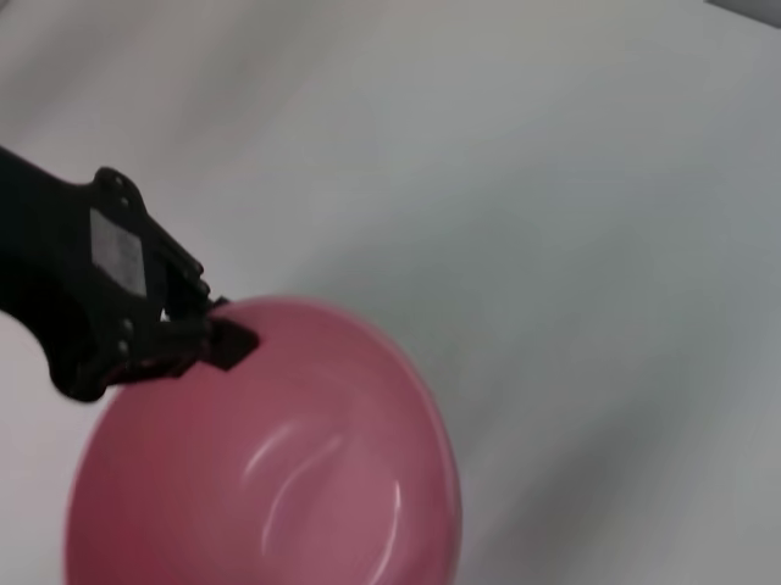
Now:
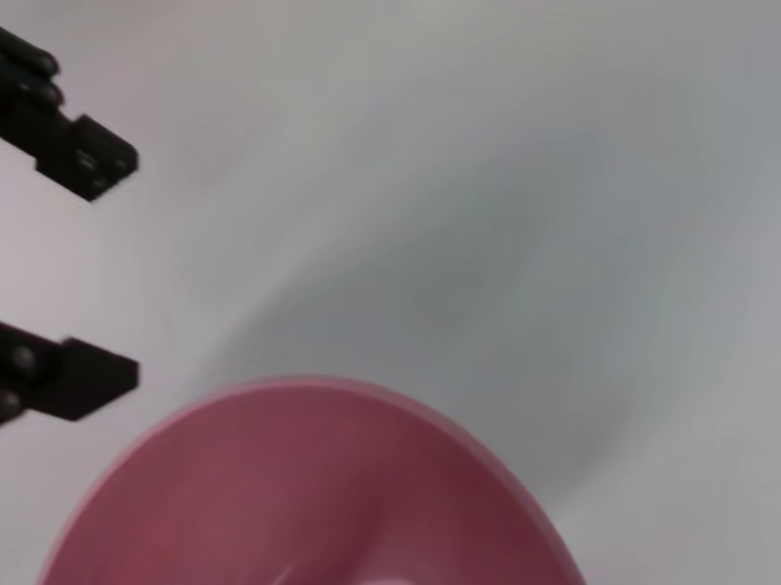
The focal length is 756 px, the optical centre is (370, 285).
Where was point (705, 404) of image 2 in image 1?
[714, 456]
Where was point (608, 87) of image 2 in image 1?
[622, 207]
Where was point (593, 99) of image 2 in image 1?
[611, 217]
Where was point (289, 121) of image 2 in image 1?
[376, 243]
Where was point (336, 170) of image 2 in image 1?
[413, 279]
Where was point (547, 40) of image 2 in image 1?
[573, 173]
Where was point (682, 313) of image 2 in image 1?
[691, 384]
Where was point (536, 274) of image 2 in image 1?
[572, 356]
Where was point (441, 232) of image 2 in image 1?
[496, 324]
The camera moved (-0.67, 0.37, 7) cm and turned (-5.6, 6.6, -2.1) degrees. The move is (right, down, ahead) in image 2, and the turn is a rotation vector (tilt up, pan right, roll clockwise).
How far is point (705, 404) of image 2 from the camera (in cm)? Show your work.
Same point in image 1: (714, 456)
Lens distortion: small
Without the rotation = (714, 456) rotated by (5.6, -6.6, 2.1) degrees = (604, 384)
Disparity in x = 604 - 705 = -101 px
Pixels from centre = 604 - 370 = 234 px
Depth = (focal length * move right - pixels from centre * move ahead) / disparity = (756 * (-0.67) - 234 * 7) / (-101) = (-506.52 - 1638) / (-101) = -2144.52 / (-101) = 21.2 cm
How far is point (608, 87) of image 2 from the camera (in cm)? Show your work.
Same point in image 1: (622, 207)
Lens distortion: small
Without the rotation = (622, 207) rotated by (5.6, -6.6, 2.1) degrees = (535, 143)
Disparity in x = 535 - 608 = -73 px
Pixels from centre = 535 - 370 = 165 px
Depth = (focal length * move right - pixels from centre * move ahead) / disparity = (756 * (-0.67) - 165 * 7) / (-73) = (-506.52 - 1155) / (-73) = -1661.52 / (-73) = 22.8 cm
